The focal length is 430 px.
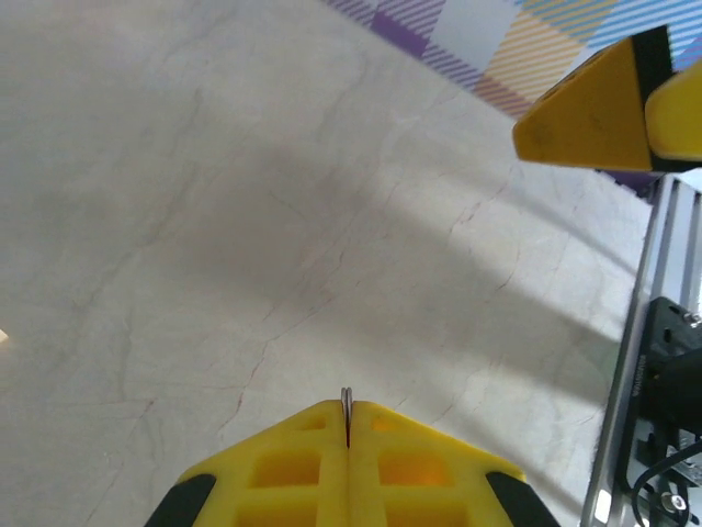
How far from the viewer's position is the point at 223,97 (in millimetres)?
420

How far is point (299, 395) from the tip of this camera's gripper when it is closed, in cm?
20.9

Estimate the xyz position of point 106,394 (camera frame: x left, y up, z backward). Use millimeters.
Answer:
(147, -80, -264)

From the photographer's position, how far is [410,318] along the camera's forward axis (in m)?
0.34

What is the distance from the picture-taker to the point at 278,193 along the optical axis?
0.38 metres

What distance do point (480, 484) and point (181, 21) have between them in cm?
53.9

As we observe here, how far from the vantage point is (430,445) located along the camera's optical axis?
72 millimetres

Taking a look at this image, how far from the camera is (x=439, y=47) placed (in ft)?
1.95

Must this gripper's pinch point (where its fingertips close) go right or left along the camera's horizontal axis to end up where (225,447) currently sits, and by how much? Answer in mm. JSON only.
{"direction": "left", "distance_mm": 75}

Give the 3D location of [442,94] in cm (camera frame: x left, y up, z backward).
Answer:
(-11.7, 20.2, -51.1)

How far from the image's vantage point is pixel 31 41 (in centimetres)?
39.8

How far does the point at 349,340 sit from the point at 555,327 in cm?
18.9

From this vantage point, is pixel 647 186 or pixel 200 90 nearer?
pixel 200 90

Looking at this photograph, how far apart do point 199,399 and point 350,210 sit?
7.89 inches

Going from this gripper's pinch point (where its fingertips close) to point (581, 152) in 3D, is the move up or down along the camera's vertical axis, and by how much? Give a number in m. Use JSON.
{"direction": "up", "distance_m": 0.085}

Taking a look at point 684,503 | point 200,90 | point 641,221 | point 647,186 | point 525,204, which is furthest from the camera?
point 647,186

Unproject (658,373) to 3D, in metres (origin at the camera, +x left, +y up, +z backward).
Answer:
(-0.258, -0.090, -0.351)

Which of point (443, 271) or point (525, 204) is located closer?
point (443, 271)

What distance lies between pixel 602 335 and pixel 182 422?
35.3 centimetres

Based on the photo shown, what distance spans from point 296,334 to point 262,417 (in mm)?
63

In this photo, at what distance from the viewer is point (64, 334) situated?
276 mm

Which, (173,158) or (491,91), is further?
(491,91)

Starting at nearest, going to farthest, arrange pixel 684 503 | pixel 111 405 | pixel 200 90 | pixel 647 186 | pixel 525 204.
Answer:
pixel 111 405 < pixel 684 503 < pixel 200 90 < pixel 525 204 < pixel 647 186

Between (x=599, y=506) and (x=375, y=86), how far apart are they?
0.44m

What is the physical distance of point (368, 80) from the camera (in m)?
0.49

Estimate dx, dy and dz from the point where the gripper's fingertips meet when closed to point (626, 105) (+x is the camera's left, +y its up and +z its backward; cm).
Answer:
(-12.0, 10.3, -9.0)

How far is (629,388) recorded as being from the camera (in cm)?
35.9
